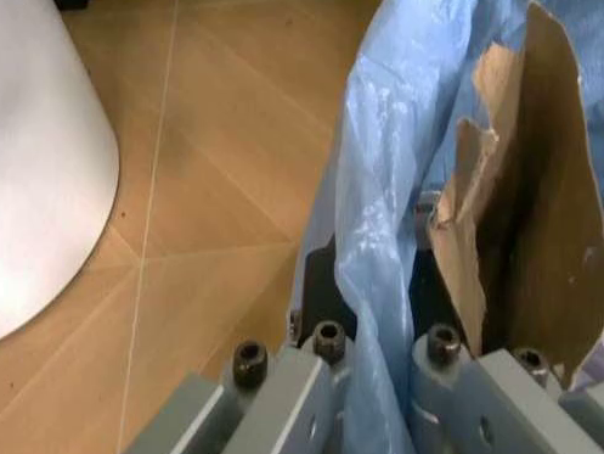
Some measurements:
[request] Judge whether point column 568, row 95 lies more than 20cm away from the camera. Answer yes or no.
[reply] No
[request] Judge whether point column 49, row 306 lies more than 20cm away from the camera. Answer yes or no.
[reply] Yes
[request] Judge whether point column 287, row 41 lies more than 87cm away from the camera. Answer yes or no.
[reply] No
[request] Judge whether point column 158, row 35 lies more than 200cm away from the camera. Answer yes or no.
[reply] No
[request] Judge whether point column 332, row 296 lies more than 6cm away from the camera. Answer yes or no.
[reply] Yes
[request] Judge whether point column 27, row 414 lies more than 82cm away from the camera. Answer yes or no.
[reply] No
